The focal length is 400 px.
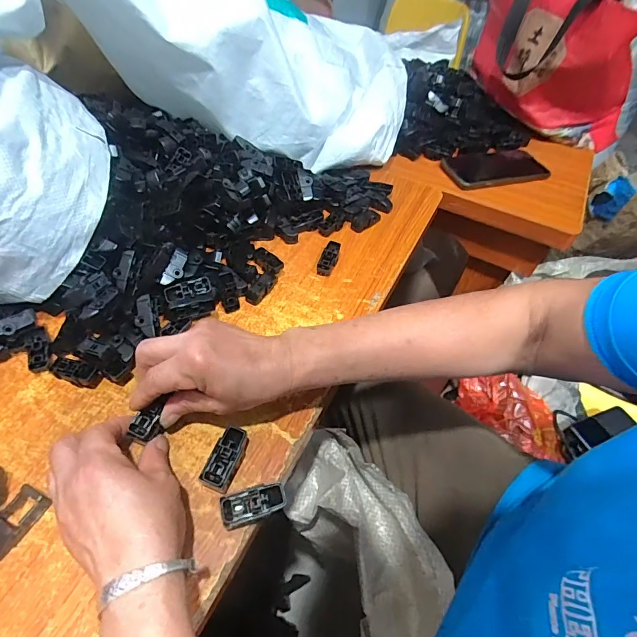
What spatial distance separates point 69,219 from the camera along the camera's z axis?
37.1 centimetres

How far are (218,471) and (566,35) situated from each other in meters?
0.803

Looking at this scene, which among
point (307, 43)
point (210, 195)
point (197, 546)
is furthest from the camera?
point (307, 43)

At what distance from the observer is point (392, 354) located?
1.122ft

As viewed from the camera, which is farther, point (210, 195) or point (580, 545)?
point (210, 195)

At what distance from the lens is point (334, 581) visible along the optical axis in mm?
632

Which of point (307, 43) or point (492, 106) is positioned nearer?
point (307, 43)

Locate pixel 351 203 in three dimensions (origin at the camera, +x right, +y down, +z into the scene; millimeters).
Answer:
(45, -160, 555)

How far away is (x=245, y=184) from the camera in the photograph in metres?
0.478

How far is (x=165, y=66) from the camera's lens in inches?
18.56

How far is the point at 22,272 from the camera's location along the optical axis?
0.368m

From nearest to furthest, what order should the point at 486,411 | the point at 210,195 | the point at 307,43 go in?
1. the point at 210,195
2. the point at 307,43
3. the point at 486,411

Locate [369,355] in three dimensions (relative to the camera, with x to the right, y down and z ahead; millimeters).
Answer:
(42, 30, 340)

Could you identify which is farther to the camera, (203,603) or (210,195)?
(210,195)

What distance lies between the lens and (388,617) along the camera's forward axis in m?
0.397

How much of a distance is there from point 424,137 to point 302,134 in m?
0.259

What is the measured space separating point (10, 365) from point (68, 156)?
21.0 cm

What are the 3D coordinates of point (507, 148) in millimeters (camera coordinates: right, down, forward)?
(336, -305, 722)

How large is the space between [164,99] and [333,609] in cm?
77.2

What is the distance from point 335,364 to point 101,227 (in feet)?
0.917

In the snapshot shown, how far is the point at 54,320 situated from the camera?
16.61 inches

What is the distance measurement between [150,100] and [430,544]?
2.190 ft

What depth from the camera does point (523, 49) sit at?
0.690 m
